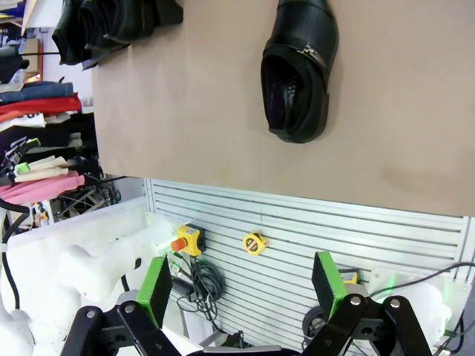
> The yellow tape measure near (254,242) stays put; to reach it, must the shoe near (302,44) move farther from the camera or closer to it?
farther
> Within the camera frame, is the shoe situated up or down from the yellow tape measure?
up
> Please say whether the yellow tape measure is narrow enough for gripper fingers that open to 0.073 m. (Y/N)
Y
